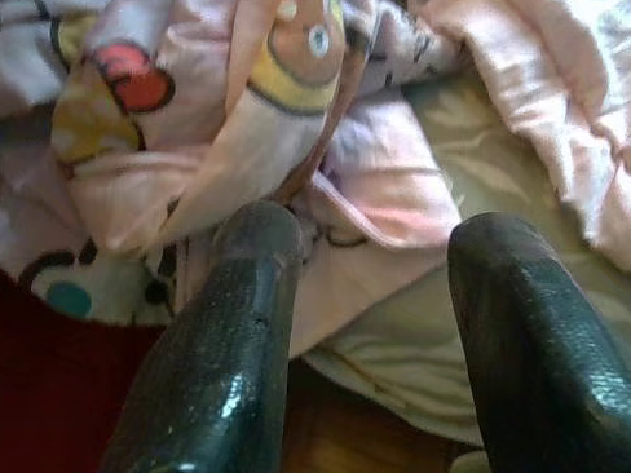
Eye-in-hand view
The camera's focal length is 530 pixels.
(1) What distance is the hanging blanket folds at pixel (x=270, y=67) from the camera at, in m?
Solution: 0.205m
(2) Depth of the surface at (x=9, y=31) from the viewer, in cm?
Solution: 27.3cm
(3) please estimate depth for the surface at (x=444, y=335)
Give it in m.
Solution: 0.299m
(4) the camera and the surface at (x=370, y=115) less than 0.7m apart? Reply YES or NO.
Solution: YES
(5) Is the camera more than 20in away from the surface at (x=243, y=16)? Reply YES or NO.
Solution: NO
